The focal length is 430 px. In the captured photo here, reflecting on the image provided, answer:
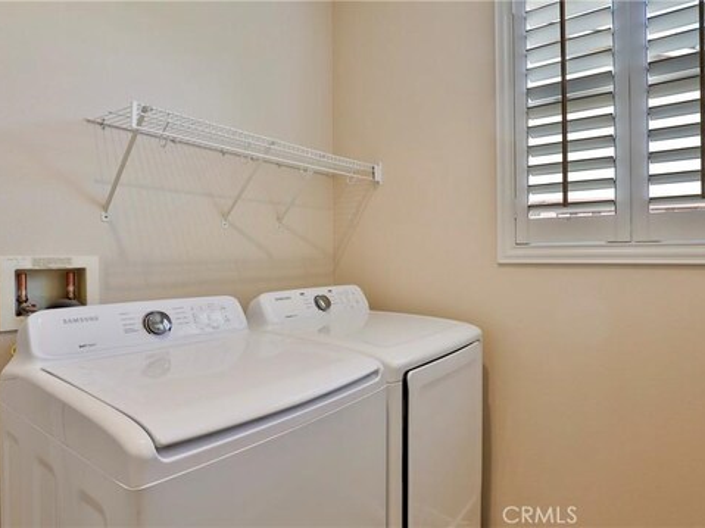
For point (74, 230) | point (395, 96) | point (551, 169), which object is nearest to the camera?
point (74, 230)

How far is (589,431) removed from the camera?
1.46 meters

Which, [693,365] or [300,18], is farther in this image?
[300,18]

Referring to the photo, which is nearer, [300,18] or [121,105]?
[121,105]

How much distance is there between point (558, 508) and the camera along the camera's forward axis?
1.53 m

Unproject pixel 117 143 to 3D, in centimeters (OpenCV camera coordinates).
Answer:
(-72, -37, 134)

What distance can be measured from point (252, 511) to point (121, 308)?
2.30ft

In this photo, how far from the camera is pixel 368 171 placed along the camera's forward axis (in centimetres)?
197

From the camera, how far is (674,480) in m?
1.32

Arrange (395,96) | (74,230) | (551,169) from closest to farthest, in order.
1. (74,230)
2. (551,169)
3. (395,96)

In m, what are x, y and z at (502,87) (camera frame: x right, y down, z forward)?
(0.56, -0.66, 1.60)

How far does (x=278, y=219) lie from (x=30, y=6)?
1003 millimetres

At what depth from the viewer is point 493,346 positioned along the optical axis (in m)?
1.65

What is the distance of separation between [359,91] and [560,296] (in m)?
1.27

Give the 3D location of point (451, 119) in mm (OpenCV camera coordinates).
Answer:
(400, -584, 1744)

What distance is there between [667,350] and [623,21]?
3.48 feet

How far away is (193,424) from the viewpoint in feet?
2.19

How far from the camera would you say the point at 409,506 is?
1108 mm

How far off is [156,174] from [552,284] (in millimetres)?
1402

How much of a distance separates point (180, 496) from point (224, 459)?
0.25ft

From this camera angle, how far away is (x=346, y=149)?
2079 millimetres

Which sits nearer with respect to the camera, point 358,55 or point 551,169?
point 551,169

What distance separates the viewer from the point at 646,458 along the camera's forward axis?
1362 mm
